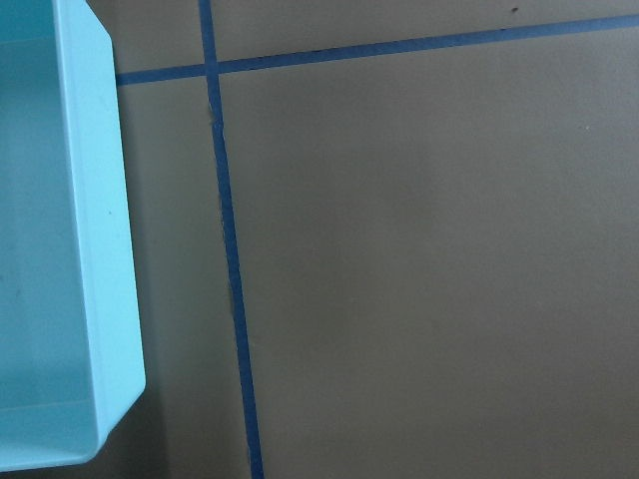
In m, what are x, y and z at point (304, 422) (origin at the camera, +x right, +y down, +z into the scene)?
(-0.014, 0.152, 0.379)

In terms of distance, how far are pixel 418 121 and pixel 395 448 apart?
272 millimetres

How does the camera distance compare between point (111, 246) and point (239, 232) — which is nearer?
point (111, 246)

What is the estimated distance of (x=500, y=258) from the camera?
0.385 m

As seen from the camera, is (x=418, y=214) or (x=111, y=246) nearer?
(x=111, y=246)

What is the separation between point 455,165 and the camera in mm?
387

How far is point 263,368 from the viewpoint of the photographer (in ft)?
1.247

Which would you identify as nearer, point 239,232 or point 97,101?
point 97,101

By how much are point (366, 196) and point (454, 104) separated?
0.352 ft

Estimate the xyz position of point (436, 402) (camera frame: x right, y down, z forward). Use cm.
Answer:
(9.6, 13.6, 38.0)

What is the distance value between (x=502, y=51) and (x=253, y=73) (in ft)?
0.694

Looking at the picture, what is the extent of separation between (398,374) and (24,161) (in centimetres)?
35.6

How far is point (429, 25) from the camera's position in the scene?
0.390 m

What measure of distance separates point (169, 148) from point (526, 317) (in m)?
0.329

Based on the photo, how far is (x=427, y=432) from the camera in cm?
37.9

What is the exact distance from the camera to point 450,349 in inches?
15.05

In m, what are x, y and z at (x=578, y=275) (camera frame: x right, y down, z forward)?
(0.215, 0.032, 0.385)

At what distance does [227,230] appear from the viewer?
0.383 meters

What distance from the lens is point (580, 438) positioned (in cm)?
38.0

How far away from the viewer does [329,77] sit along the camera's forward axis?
0.388m

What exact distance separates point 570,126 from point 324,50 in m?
0.217
